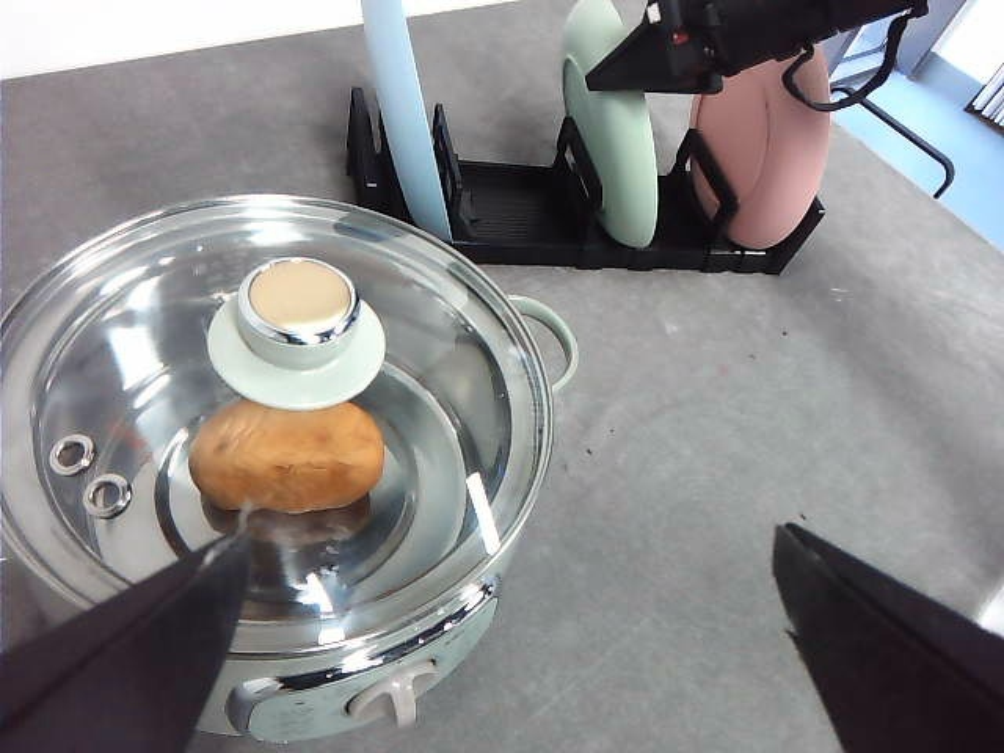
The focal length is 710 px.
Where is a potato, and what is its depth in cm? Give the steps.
Position in the image: (287, 461)
Endpoints: (190, 454), (383, 460)
Apparent size = sqrt((383 - 190)^2 + (460 - 454)^2) = 193 px
Physical size ≈ 9.3 cm
Distance = focal length * physical size / apparent size = 710 * 9.3 / 193 = 34.2 cm
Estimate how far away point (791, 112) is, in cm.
53.5
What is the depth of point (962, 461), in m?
0.603
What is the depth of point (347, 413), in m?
0.368
